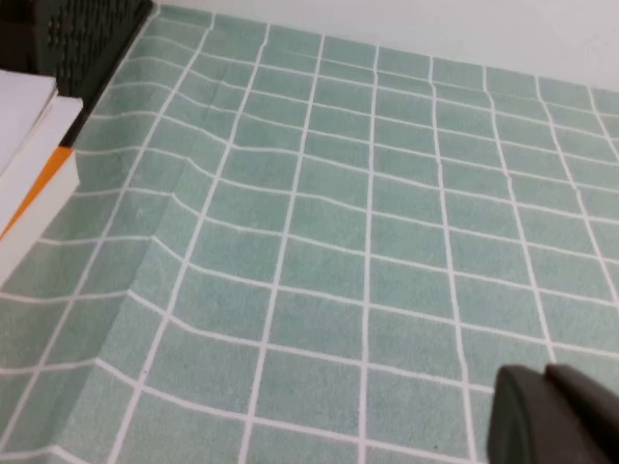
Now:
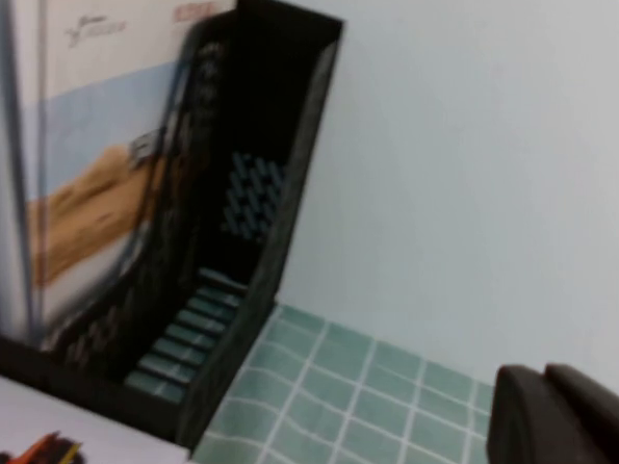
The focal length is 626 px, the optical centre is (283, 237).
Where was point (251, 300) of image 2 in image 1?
out of view
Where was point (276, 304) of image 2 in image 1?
[153, 4]
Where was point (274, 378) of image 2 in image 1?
[161, 63]
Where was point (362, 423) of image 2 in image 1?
[265, 95]
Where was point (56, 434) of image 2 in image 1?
out of view
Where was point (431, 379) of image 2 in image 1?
[332, 55]
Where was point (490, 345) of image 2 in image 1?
[389, 6]
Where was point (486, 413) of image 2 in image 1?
[391, 77]
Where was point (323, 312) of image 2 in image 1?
[207, 6]
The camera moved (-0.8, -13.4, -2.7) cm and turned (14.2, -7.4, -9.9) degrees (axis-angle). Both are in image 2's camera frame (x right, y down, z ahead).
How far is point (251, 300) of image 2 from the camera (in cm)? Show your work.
Match in image 1: out of view, so can't triangulate
Depth: about 45.4 cm
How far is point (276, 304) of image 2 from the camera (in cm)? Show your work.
Match in image 1: (153, 4)
Lens distortion: small
With the camera's turn undone = (153, 4) rotated by (-14.2, 7.4, 9.9) degrees = (267, 160)
Disparity in y = 160 - 304 = -144 px
Pixels from centre = 160 - 237 = -77 px
Depth = (focal length * move down - pixels from centre * move ahead) / disparity = (626 * (-13.4) - (-77) * (-2.7)) / (-144) = (-8388.4 - 207.9) / (-144) = -8596.3 / (-144) = 59.7 cm
